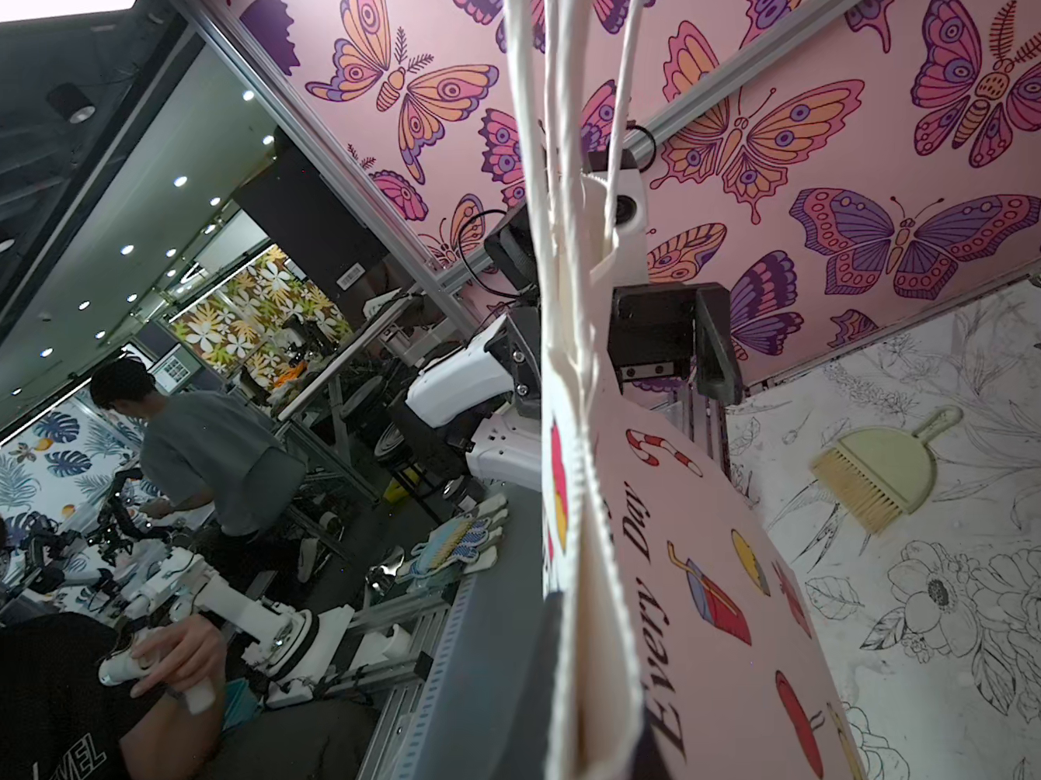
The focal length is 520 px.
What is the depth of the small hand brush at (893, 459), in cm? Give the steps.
True span ≈ 16.0 cm
Endpoints: (843, 505), (954, 406)
Apparent span = √((954 − 843)² + (505 − 406)²) = 149 px
Distance from the camera = focal length × true span / apparent span = 520 × 16.0 / 149 = 55.8 cm
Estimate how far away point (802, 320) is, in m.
0.805
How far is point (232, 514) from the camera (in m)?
2.429
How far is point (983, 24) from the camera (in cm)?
58.6
